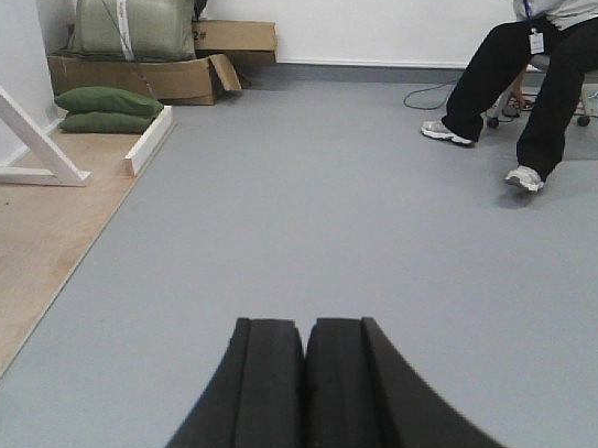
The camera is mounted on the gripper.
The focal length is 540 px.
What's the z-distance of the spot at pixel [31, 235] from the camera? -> ~6.1 ft
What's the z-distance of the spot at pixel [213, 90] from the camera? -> ~10.2 ft
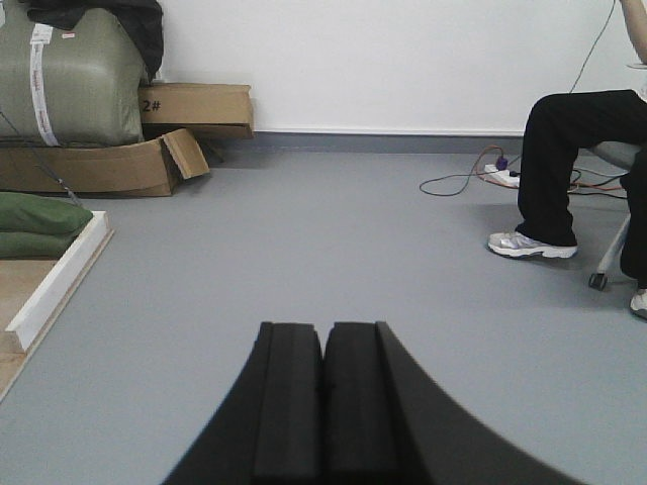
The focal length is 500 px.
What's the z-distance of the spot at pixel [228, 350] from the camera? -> ~4.6 ft
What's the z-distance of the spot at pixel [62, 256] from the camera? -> ~5.7 ft
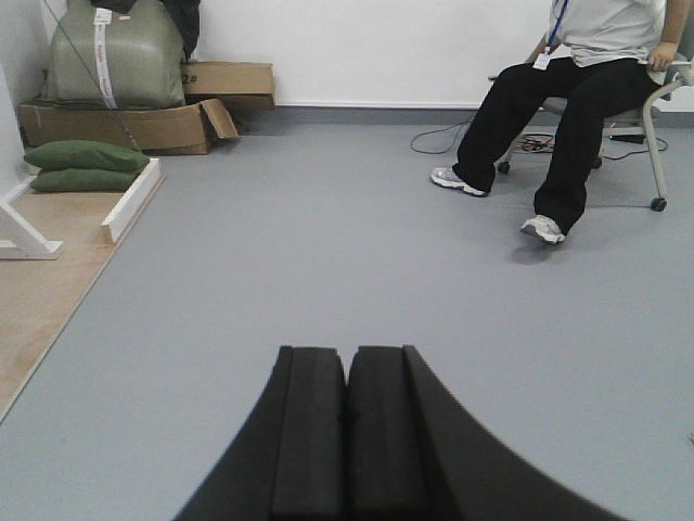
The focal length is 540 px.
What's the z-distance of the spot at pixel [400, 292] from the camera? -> ~5.8 ft
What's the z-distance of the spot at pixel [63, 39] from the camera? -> ~8.4 ft
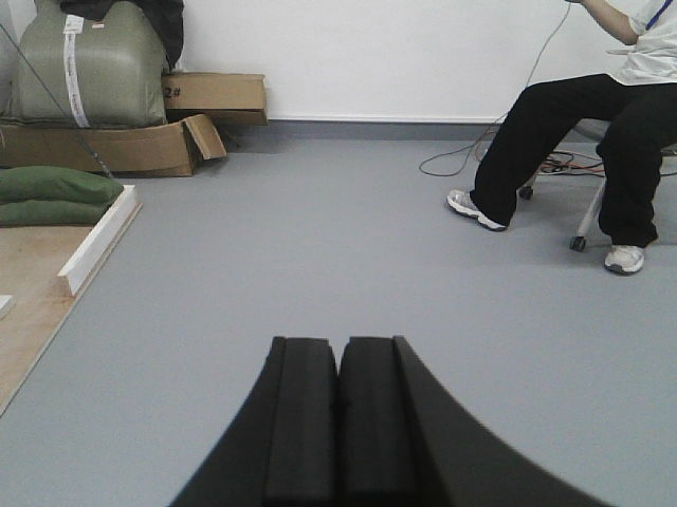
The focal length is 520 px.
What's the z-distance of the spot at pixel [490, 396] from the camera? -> ~4.4 ft
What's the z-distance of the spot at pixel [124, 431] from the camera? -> ~4.0 ft
